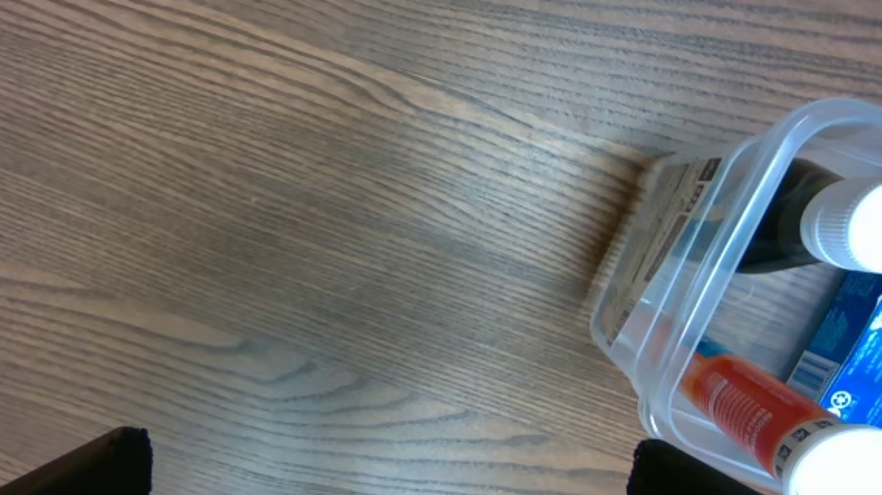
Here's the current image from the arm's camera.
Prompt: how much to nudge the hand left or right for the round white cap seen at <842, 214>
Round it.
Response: Just about 6 inches right.

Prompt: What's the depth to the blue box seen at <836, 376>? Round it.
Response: It's about 10 inches away.

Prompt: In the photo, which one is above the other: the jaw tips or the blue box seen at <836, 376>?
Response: In the photo, the blue box seen at <836, 376> is above the jaw tips.

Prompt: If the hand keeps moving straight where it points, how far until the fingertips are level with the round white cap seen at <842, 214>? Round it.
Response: Roughly 3 inches.

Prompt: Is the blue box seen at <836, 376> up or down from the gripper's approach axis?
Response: The gripper should go down.

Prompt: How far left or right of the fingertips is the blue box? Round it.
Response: Probably 9 inches right.

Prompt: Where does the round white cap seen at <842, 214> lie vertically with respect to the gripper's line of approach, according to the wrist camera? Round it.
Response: It's 1 inch up.

